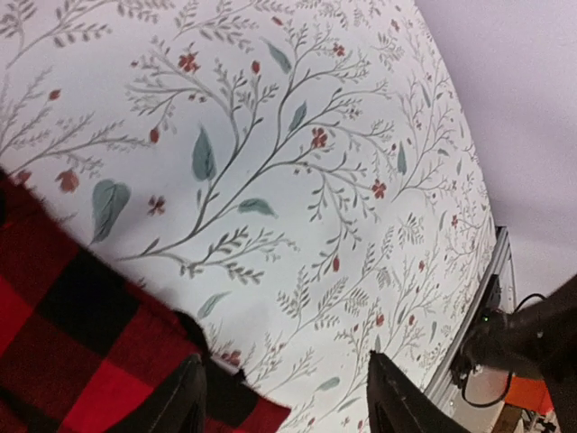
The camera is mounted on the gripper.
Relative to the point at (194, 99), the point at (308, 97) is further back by 50 millimetres.
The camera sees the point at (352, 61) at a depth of 247 millimetres.
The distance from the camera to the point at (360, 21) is 260 millimetres.
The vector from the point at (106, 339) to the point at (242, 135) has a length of 136 millimetres.
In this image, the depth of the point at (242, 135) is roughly 184 millimetres.
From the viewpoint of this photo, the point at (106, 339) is 111 millimetres away.
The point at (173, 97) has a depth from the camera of 159 millimetres.
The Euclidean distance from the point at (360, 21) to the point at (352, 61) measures 60 millimetres.
